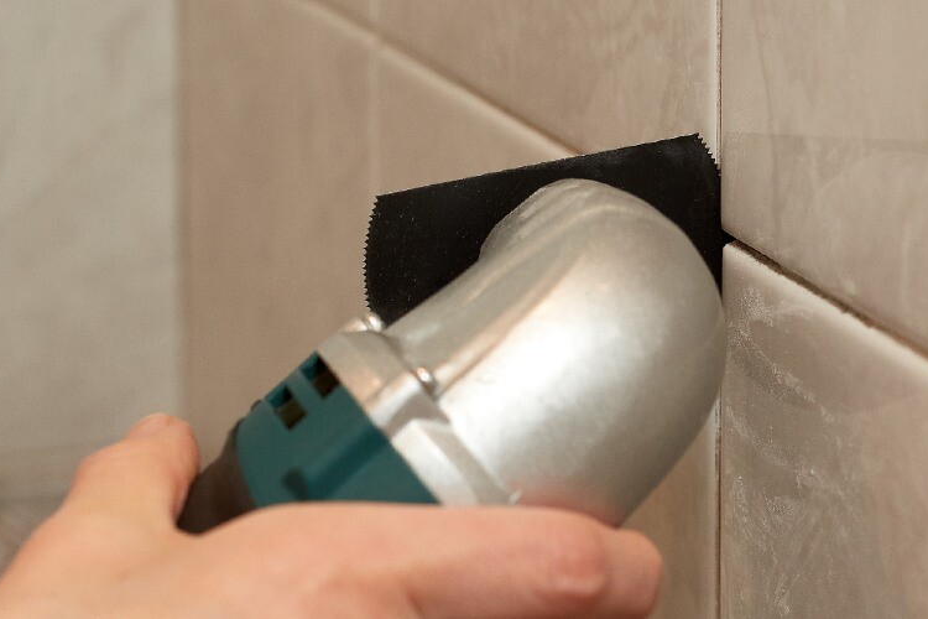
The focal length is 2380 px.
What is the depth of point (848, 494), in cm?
53.6
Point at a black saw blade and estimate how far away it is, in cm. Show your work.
Position in the image: (475, 206)
Edges: (365, 251), (718, 173)
Size in pixels = sqrt((718 - 365)^2 + (251 - 173)^2) = 362 px
Physical size ≈ 8.9 cm
Distance = focal length * physical size / size in pixels = 2380 * 8.9 / 362 = 58.5 cm
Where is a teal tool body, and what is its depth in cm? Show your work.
Position in the image: (506, 350)
Edges: (180, 521), (719, 233)
Size in pixels = sqrt((719 - 180)^2 + (521 - 233)^2) = 611 px
Physical size ≈ 12.6 cm
Distance = focal length * physical size / size in pixels = 2380 * 12.6 / 611 = 49.1 cm
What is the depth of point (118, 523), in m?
0.50
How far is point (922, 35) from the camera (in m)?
0.48
